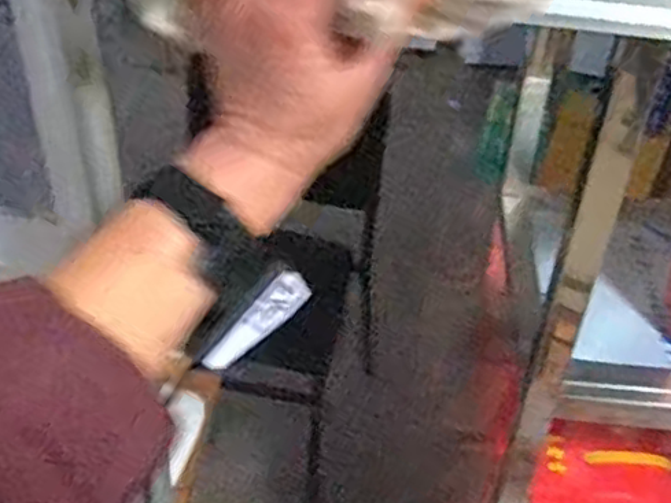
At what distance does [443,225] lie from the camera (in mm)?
1645

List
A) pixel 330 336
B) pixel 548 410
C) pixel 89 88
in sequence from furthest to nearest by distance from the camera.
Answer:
pixel 330 336
pixel 548 410
pixel 89 88

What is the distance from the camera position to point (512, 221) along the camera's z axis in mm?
942

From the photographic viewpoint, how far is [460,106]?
164.6 centimetres

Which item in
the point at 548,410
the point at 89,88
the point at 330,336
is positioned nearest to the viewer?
the point at 89,88

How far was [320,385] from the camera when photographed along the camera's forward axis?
5.169 feet

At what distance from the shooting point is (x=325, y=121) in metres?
0.385

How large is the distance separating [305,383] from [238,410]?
146 millimetres

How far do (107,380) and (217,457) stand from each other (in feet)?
4.262

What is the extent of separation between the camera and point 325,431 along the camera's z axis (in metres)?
1.556

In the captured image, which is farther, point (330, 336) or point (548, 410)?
point (330, 336)

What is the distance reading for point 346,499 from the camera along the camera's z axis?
58.79 inches

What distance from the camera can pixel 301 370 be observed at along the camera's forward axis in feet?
5.255

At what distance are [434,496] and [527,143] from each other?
2.490 ft

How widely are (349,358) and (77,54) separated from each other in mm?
1156

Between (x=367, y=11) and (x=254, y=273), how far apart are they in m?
0.138

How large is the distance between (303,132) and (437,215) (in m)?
1.285

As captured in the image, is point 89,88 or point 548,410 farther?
point 548,410

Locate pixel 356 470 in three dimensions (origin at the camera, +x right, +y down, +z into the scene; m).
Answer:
(0.041, 0.419, 1.511)

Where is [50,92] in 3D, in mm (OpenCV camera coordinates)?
(-151, -82, 467)

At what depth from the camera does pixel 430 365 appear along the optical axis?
1.525m

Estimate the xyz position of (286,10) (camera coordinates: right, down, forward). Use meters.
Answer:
(-0.019, -0.100, 0.366)
